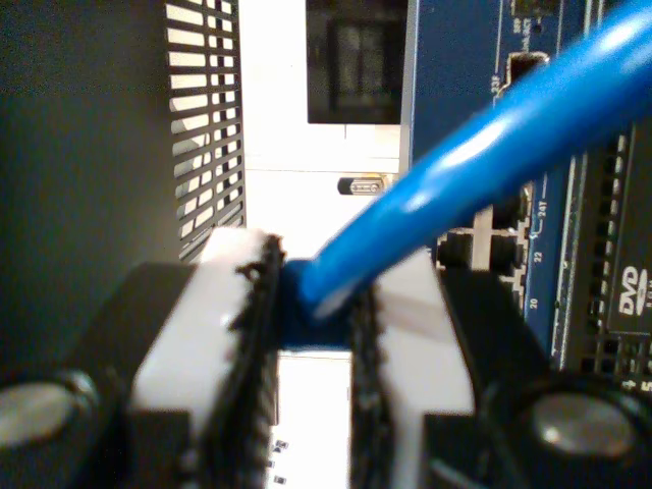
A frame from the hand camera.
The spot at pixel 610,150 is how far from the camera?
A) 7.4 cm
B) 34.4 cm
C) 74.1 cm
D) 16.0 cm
D) 16.0 cm
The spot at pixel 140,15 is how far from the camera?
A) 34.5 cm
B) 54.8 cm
A) 34.5 cm
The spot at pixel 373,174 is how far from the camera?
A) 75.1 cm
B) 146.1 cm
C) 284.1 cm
C) 284.1 cm
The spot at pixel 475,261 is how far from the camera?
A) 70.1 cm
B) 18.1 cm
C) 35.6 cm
B) 18.1 cm
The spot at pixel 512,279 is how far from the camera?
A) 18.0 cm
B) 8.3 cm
A) 18.0 cm
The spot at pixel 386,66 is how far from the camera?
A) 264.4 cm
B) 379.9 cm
A) 264.4 cm
